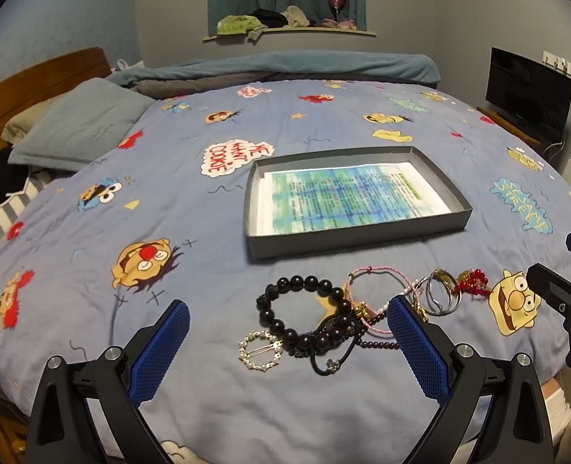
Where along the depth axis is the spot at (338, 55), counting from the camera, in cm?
101.1 centimeters

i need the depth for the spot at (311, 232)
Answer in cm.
25.8 centimeters

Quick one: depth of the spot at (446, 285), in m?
0.226 meters

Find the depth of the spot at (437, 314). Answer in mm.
208 millimeters

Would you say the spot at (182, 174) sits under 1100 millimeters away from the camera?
yes

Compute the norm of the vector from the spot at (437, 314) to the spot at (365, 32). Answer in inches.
99.6 inches

